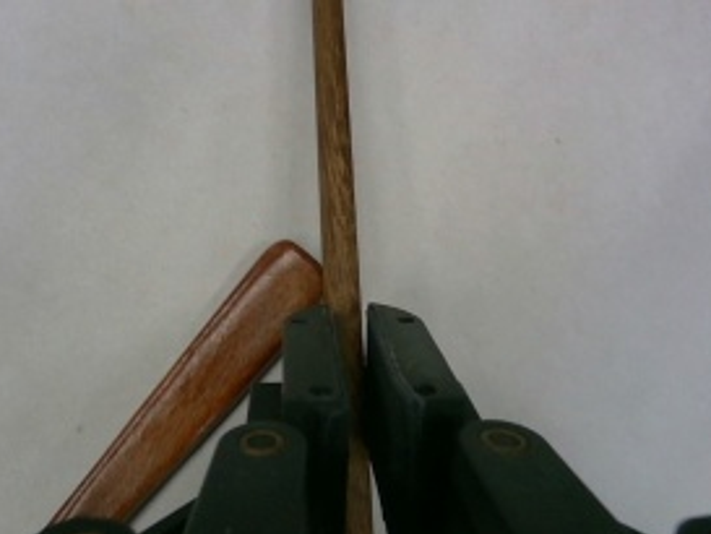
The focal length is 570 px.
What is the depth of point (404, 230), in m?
0.13
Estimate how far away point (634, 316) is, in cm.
13.0
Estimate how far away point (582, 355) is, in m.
0.13
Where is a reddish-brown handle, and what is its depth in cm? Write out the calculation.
Position in the image: (230, 352)
Edges: (165, 375), (220, 419)
Span in pixels = sqrt((220 - 165)**2 + (419 - 375)**2) = 70 px
Actual span ~ 1.5 cm
Distance from the camera = focal length * actual span / span in pixels = 570 * 1.5 / 70 = 12.2 cm
